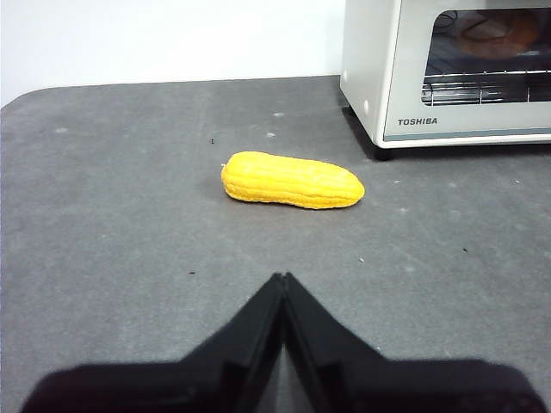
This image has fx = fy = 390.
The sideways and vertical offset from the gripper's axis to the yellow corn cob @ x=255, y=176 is 0.03 meters left and 0.03 meters down.
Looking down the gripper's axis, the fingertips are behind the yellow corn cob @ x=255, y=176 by 0.24 meters.
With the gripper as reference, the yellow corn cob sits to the left.
